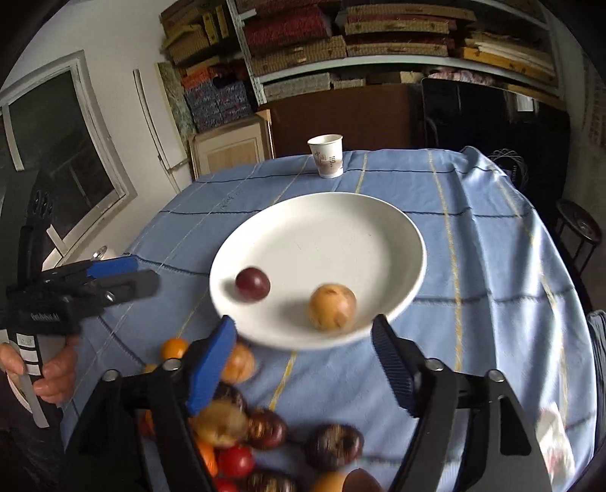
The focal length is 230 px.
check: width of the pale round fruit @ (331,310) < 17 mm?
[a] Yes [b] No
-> b
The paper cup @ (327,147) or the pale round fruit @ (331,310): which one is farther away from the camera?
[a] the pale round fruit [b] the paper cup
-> b
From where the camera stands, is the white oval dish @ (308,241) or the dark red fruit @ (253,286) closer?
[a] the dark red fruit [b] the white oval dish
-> a
